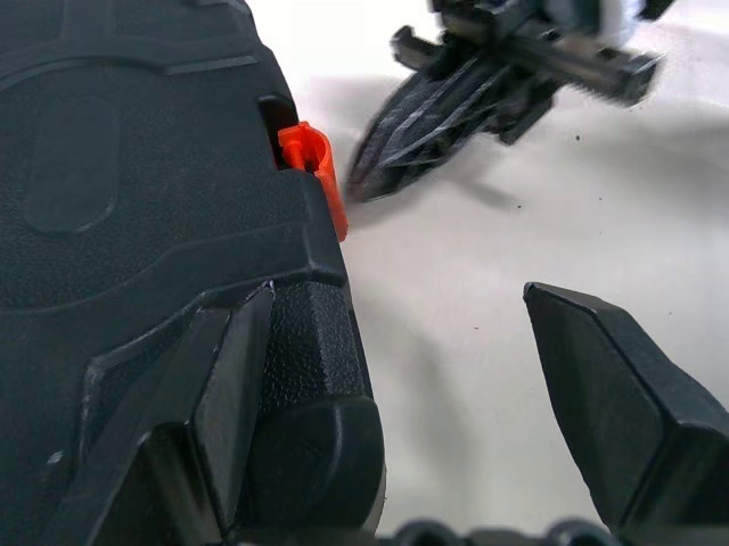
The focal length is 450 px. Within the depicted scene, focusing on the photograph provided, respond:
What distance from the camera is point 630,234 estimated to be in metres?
0.19

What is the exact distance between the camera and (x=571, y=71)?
144 millimetres

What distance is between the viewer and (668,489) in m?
0.06

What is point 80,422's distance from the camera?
90 mm

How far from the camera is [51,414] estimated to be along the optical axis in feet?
0.30

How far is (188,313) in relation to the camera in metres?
0.10

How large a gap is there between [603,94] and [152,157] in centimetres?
14.0

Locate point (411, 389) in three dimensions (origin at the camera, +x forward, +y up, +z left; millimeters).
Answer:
(149, -39, -16)

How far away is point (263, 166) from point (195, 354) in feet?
0.24

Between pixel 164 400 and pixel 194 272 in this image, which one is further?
pixel 194 272

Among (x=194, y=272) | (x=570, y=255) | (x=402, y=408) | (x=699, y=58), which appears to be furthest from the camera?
(x=699, y=58)

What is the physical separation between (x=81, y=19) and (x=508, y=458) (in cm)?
21.8

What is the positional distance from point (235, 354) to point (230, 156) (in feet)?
0.24

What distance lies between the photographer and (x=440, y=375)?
0.15 meters

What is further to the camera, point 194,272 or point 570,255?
point 570,255

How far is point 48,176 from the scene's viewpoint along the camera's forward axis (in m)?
0.12

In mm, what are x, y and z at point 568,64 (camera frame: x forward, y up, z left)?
(144, 68, -67)

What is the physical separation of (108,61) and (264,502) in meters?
0.15

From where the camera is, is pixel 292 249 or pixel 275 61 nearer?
pixel 292 249

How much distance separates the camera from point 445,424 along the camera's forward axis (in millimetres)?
142

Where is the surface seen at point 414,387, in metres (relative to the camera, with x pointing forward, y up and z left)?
(0.149, -0.038, -0.017)

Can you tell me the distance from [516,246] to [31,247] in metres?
0.17

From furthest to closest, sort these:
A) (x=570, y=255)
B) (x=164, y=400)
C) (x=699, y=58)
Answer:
(x=699, y=58) → (x=570, y=255) → (x=164, y=400)
